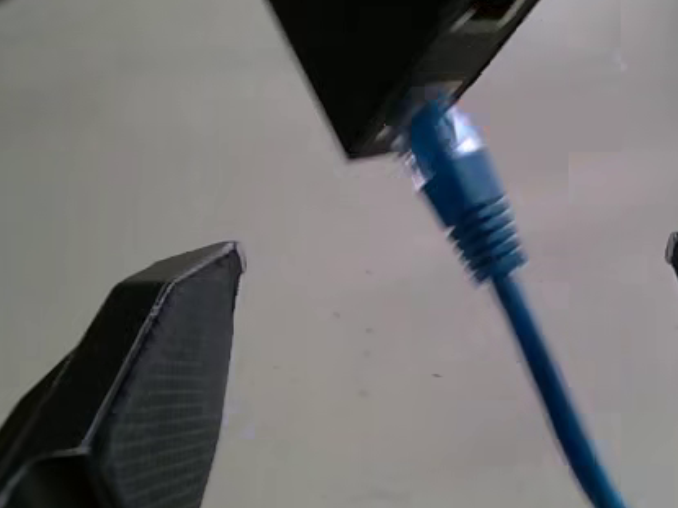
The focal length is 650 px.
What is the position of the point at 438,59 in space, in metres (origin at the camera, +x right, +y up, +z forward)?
(0.016, 0.031, 0.102)

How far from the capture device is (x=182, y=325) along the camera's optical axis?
0.079 metres

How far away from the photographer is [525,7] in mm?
97

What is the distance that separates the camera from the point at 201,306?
86mm

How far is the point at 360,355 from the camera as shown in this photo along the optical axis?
0.214m

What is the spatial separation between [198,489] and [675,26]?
32.5 cm

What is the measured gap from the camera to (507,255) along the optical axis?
0.111m

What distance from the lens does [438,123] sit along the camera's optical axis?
112 mm

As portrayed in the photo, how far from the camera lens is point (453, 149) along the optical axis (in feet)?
0.358

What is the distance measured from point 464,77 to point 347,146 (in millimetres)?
25

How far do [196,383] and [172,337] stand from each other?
10mm

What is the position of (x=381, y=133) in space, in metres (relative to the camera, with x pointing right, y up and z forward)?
(0.008, 0.022, 0.117)

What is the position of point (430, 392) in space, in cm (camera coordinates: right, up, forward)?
(2.9, -4.4, 20.6)

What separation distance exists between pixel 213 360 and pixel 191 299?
1.2 cm

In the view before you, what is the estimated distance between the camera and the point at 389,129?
11.6cm

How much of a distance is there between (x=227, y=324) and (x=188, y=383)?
20 millimetres

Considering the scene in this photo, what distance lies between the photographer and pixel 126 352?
2.71 inches

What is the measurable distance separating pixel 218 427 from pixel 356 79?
0.062m
